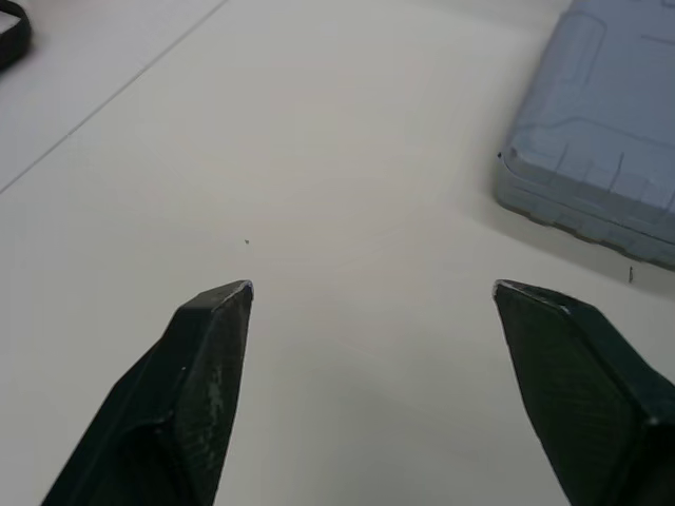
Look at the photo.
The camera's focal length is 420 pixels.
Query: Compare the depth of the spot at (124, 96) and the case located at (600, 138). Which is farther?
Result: the spot at (124, 96)
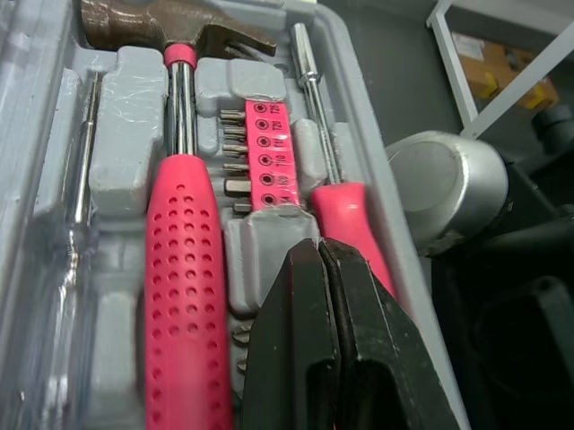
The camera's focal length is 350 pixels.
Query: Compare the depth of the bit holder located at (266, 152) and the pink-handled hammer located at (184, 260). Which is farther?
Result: the bit holder
